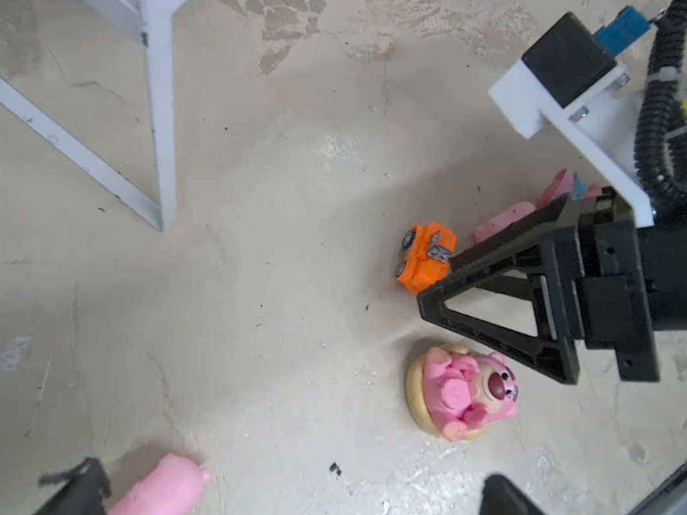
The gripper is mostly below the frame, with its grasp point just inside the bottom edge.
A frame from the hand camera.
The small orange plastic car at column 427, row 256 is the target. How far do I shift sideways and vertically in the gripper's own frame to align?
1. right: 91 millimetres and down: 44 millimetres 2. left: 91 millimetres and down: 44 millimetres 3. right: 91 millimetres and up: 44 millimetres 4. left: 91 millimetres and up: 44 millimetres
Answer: 1. right: 91 millimetres and down: 44 millimetres
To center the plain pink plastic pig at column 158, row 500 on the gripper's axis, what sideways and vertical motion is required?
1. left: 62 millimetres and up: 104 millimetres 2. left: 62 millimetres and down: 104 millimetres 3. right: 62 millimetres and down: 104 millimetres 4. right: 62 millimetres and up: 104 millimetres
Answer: 2. left: 62 millimetres and down: 104 millimetres
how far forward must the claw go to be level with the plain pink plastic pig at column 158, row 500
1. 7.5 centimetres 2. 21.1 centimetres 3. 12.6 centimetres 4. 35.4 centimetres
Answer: 1. 7.5 centimetres
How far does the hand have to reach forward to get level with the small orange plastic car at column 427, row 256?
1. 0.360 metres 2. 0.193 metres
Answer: 2. 0.193 metres
